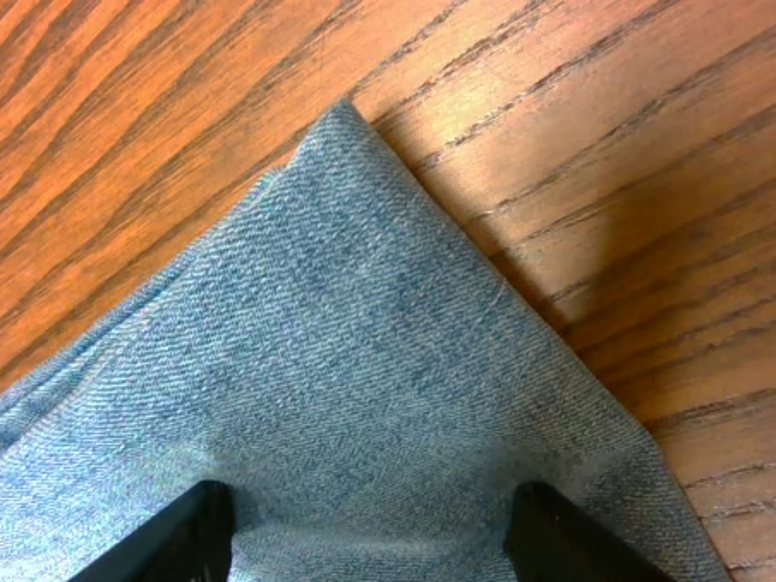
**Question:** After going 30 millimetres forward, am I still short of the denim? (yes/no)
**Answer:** No.

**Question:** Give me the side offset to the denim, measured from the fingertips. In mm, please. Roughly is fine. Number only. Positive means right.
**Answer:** -7

